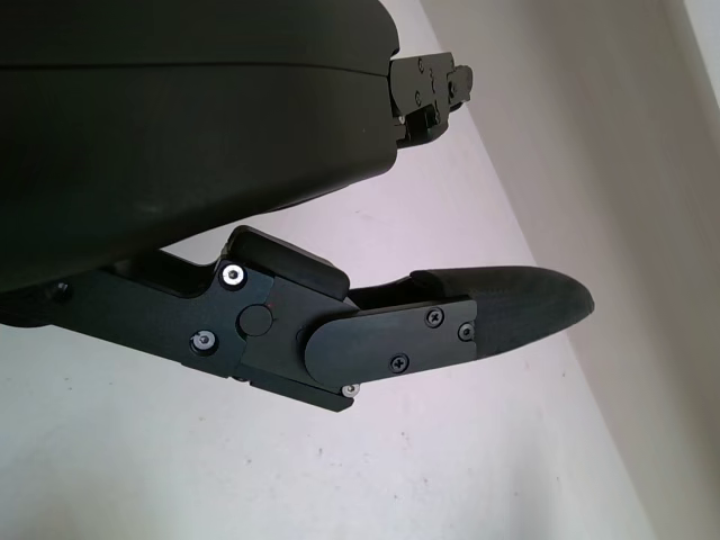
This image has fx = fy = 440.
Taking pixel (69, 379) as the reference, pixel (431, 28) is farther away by 31.8 centimeters.
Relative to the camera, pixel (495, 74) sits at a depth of 47.2 centimeters.
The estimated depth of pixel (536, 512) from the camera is 37.6 centimeters.
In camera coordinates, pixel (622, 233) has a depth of 48.0 centimeters.
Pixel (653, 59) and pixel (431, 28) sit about 21.2 centimeters from each other.
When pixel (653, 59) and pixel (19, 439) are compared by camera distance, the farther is pixel (653, 59).
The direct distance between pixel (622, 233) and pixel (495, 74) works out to 22.2 centimeters.
